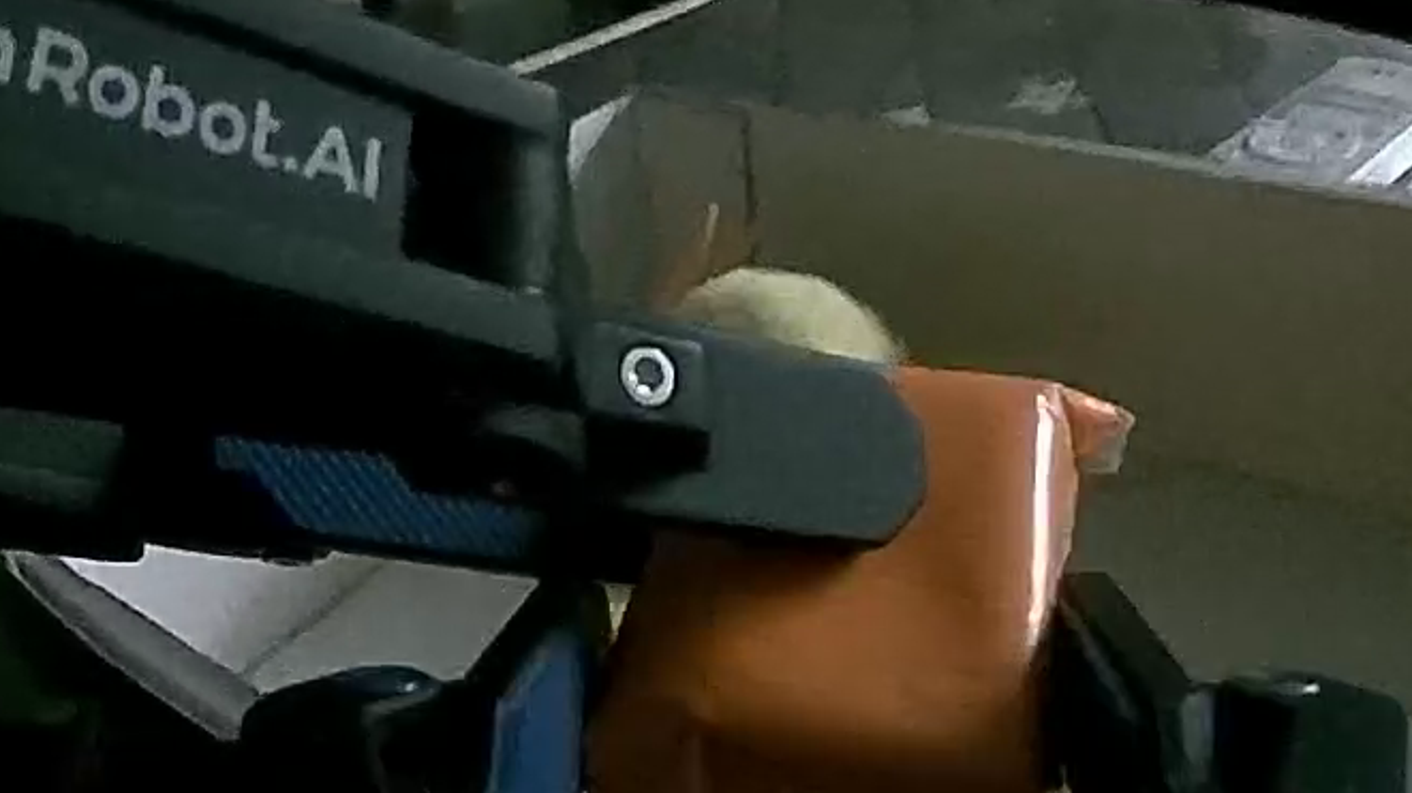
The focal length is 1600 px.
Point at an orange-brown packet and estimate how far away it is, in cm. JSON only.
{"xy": [848, 631], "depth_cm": 12.4}
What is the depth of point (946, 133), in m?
0.321
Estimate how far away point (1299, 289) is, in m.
0.290
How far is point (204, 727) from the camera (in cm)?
18.5
